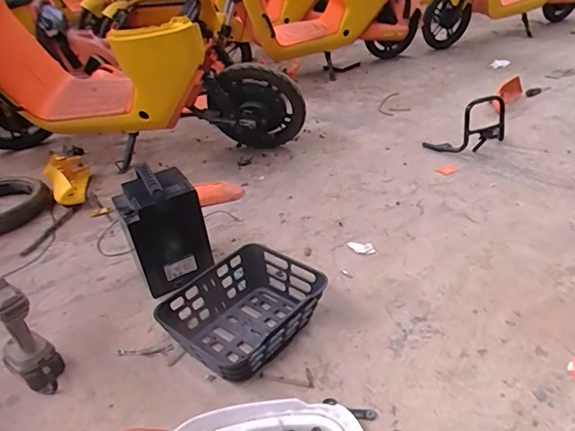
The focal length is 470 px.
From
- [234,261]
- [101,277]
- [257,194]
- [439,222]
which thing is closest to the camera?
[234,261]

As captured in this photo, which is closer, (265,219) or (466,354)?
(466,354)

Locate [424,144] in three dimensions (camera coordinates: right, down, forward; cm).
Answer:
(58.5, -30.2, 197.4)

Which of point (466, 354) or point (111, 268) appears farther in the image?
point (111, 268)

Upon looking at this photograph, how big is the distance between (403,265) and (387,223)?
22.5 centimetres

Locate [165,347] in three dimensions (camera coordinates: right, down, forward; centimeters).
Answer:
(-28.1, 30.5, 109.0)

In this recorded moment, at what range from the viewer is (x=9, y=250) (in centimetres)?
145.3

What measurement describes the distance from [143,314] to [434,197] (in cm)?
101.5

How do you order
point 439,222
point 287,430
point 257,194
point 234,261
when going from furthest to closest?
point 257,194 → point 439,222 → point 234,261 → point 287,430

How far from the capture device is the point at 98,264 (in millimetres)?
1365

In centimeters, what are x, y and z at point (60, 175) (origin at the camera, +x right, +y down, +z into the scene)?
(-75.6, -13.4, 159.1)

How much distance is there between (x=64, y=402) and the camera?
0.99 metres

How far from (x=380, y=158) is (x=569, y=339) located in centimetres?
104.9

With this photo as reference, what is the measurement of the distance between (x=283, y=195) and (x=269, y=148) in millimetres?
449

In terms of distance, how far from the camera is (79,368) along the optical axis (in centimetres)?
107.2

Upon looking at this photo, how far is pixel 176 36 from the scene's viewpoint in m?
1.49

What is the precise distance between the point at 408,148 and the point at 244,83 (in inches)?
28.39

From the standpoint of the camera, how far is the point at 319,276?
3.598 ft

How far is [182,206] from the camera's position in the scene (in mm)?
1134

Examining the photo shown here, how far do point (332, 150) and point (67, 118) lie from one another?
1.04 m

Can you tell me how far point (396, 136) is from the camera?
6.751ft

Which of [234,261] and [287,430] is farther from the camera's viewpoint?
[234,261]

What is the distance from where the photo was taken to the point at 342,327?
1108 millimetres
